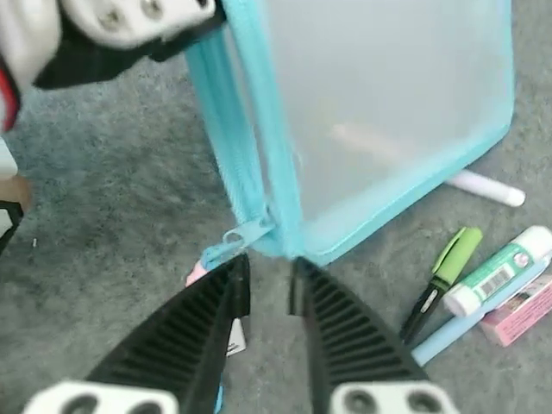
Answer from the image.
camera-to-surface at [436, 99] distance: 221mm
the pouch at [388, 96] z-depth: 197mm
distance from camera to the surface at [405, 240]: 251mm
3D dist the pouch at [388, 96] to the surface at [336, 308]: 131mm
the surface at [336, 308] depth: 104mm
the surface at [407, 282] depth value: 251mm
